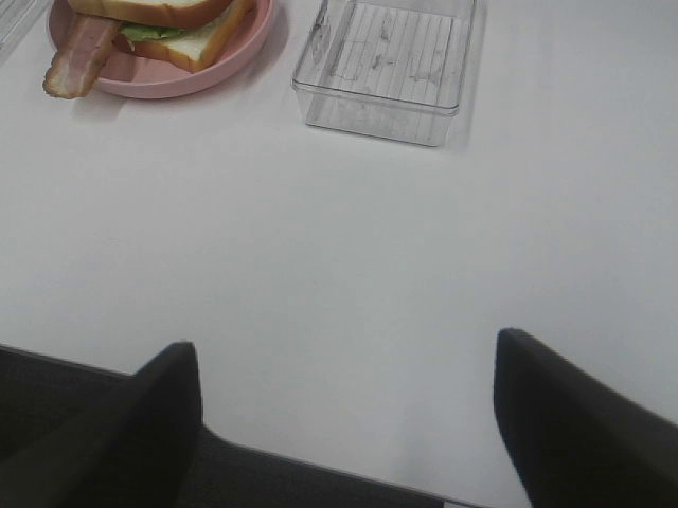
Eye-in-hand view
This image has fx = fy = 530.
TCP vertical move in camera frame for the plate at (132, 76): up
the plate left-right relation to gripper: left
axial distance tip to the plate: 40.1 cm
